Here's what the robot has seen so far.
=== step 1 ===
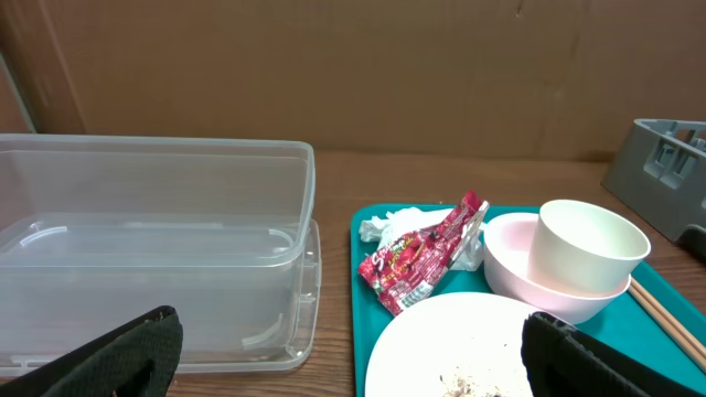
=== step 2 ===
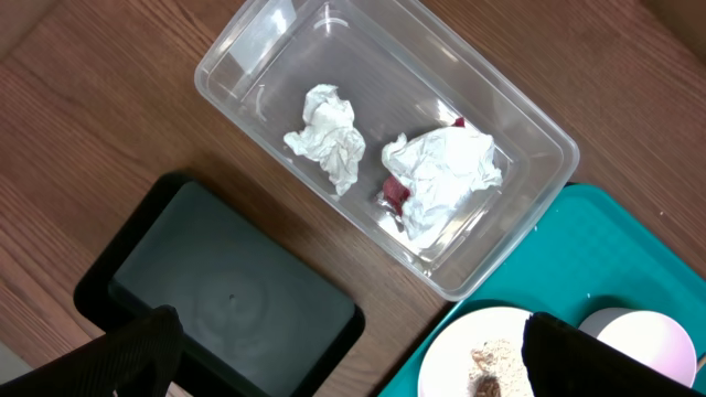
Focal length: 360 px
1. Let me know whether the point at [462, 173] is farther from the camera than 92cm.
no
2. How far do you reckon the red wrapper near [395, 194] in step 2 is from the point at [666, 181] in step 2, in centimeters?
34.3
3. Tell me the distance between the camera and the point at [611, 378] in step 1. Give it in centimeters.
6.4
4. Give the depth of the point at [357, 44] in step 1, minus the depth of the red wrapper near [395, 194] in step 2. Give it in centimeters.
15.2
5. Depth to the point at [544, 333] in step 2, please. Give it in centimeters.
8.6
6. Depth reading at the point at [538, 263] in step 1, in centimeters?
29.3
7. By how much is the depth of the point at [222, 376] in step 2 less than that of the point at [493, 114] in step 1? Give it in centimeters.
17.5
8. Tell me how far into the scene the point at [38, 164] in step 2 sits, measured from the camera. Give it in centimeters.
40.3
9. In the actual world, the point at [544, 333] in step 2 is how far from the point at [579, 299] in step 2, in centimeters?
41.9
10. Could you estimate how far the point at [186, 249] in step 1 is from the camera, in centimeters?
36.7
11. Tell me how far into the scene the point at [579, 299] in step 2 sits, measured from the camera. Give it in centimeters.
42.9
